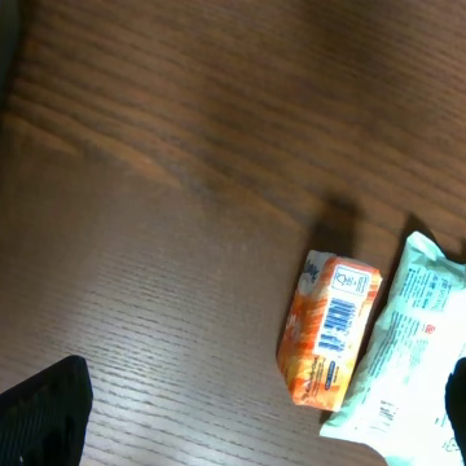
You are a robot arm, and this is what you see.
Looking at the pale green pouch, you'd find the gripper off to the left in this shot.
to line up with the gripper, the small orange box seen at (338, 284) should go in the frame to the left.
